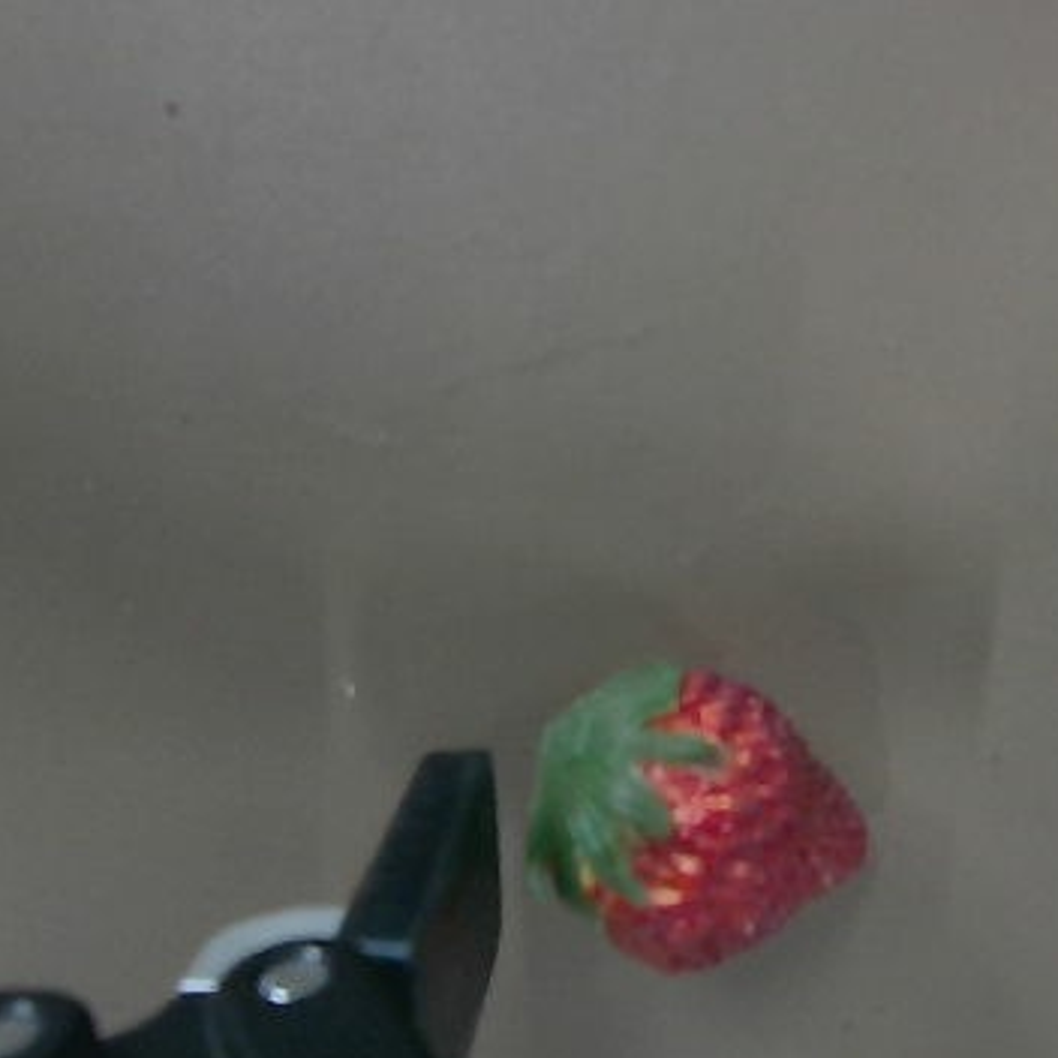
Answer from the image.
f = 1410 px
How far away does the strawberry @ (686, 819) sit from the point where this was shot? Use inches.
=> Roughly 5.6 inches
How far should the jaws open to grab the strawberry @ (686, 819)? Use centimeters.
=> Roughly 3.0 centimeters
